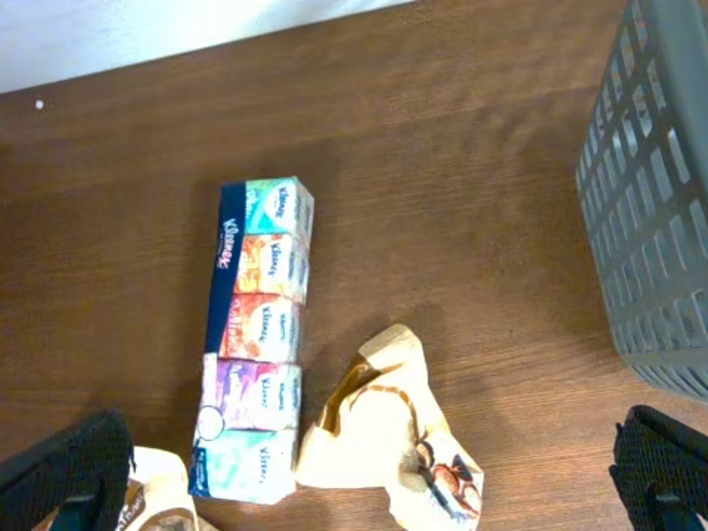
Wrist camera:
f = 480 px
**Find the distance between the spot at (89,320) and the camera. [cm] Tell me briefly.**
In this image, the depth of the spot at (89,320) is roughly 50.3 cm.

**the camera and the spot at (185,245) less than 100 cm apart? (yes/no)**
Yes.

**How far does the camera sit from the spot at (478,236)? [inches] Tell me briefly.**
The depth of the spot at (478,236) is 17.5 in.

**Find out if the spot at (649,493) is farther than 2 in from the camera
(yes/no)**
Yes.

